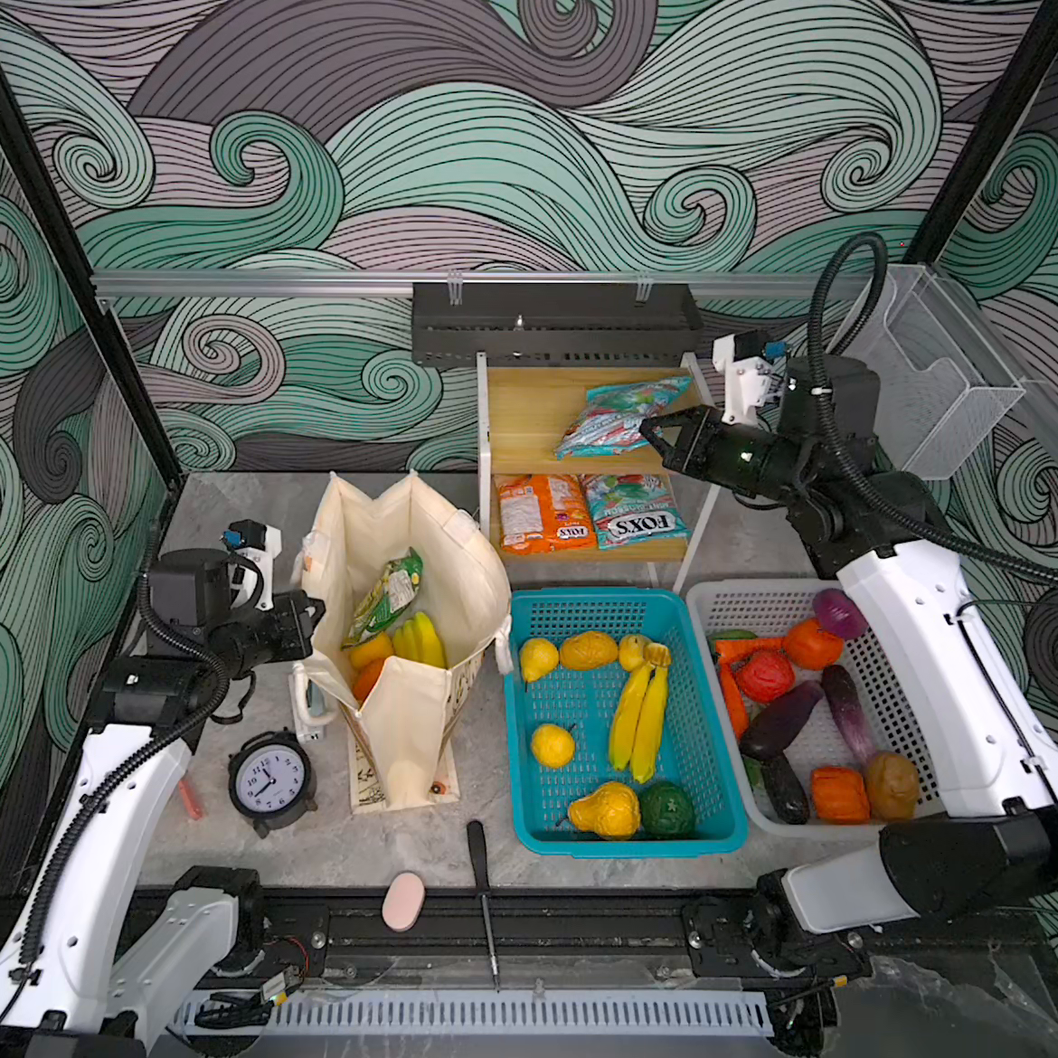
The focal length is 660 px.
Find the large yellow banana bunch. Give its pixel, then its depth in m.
(419, 639), 0.925 m
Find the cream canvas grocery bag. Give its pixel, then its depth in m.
(407, 596), 0.954 m
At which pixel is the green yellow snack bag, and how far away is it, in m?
(394, 590), 0.939 m
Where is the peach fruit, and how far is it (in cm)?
(380, 647), 93.5 cm
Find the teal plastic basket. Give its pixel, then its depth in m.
(618, 744), 0.866 m
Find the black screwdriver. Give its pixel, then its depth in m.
(474, 831), 0.818 m
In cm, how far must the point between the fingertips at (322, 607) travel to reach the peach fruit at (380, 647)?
20.0
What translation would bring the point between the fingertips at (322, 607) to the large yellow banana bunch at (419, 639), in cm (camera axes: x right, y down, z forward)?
10.2, 6.6, 16.8
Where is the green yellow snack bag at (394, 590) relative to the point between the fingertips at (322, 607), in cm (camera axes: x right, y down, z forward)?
6.6, -0.3, 18.2
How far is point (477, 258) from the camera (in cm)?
95.6
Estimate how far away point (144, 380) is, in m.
1.116
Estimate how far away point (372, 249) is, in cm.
95.4
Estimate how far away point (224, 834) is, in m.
0.832
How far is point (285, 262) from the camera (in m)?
0.958
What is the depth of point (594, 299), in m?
0.963
